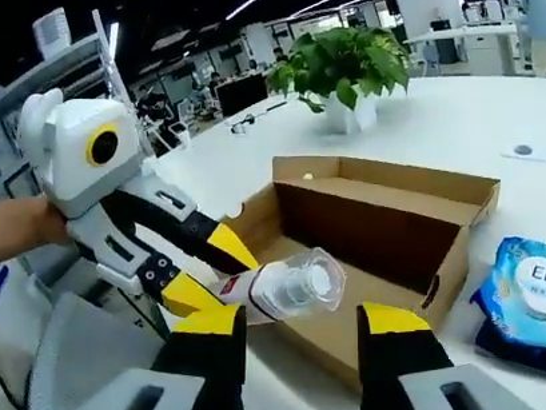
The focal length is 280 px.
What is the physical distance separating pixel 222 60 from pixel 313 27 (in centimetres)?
214.5

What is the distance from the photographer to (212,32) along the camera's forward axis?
5.34 m

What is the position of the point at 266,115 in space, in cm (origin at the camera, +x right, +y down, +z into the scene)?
(-3.7, -43.4, 132.2)

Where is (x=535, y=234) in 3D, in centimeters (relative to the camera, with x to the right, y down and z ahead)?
(31.5, 4.5, 22.8)

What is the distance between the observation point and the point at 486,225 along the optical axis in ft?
0.93

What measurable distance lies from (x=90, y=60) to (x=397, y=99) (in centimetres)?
257.2

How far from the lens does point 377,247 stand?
307 mm

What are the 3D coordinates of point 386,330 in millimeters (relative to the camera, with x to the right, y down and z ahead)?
(37, 43, 82)

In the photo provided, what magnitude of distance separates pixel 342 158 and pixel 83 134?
437 mm

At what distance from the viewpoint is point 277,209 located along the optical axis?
43.5cm

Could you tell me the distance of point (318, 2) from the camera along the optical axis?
4822 millimetres

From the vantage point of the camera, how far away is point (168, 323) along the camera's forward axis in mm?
375

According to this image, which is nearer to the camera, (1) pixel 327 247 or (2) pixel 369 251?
(2) pixel 369 251

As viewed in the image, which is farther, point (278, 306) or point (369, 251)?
point (369, 251)

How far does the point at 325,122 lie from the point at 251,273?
2.646ft

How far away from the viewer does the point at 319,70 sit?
60.2 centimetres

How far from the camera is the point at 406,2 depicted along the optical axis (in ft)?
12.72

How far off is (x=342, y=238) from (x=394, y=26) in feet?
19.95

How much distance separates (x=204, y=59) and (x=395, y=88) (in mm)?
5845

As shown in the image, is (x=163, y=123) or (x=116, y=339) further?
(x=163, y=123)

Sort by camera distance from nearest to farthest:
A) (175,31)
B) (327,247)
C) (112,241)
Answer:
1. (112,241)
2. (327,247)
3. (175,31)

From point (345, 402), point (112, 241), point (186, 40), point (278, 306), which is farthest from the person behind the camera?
point (186, 40)

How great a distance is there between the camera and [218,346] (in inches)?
3.13
